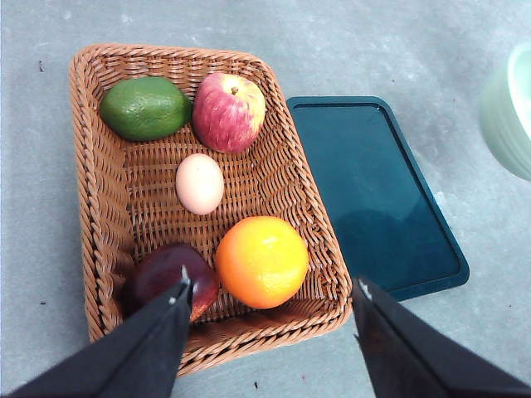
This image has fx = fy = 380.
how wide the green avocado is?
about 57 millimetres
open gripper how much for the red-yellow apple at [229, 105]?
about 67 millimetres
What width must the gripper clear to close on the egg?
about 42 millimetres
